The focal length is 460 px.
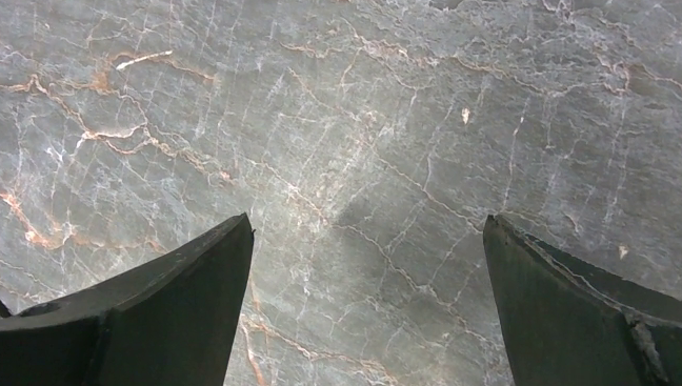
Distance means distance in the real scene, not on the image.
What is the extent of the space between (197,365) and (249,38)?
0.468 ft

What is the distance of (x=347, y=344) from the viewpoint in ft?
0.622

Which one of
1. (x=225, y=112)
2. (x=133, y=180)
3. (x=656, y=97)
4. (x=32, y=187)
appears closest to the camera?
(x=656, y=97)

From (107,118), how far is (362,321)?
0.159m

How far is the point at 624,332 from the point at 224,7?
0.198 m

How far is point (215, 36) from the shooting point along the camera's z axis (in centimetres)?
20.7

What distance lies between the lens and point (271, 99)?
0.649ft

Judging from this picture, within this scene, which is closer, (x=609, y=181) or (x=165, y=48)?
(x=609, y=181)

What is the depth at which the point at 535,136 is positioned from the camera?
0.524 feet

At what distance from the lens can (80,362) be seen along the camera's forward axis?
0.066 meters

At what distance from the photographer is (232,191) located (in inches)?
8.14

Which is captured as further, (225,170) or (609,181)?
(225,170)

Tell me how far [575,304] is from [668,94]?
0.349 feet

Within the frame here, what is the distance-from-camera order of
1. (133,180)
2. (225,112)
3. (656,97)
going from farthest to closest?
(133,180) → (225,112) → (656,97)

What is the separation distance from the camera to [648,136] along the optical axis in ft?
0.480

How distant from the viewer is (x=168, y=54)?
8.53 inches

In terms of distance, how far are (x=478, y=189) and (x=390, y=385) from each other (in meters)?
0.085

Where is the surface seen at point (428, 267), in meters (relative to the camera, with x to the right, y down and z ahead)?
(0.034, 0.029, 0.176)

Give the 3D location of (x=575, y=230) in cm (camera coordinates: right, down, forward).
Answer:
(8.3, 1.3, 15.6)

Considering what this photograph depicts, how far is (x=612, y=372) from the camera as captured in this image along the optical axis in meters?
0.069

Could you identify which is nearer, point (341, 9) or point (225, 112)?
point (341, 9)

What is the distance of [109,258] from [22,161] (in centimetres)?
7.8

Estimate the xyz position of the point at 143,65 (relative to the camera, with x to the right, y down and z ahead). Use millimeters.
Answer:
(-94, -61, 222)
